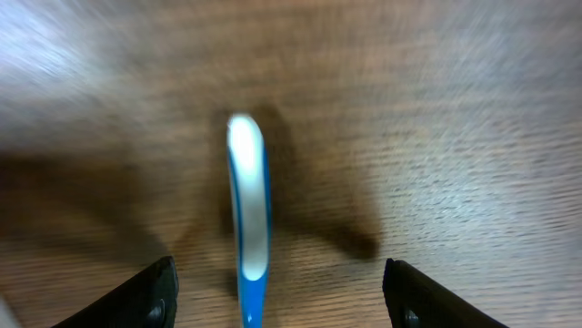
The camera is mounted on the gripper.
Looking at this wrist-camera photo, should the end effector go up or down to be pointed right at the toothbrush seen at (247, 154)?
up

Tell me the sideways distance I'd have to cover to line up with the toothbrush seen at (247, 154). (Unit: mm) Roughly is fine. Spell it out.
left: ten millimetres

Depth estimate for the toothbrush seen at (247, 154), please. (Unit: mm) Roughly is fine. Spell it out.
seventy-two millimetres

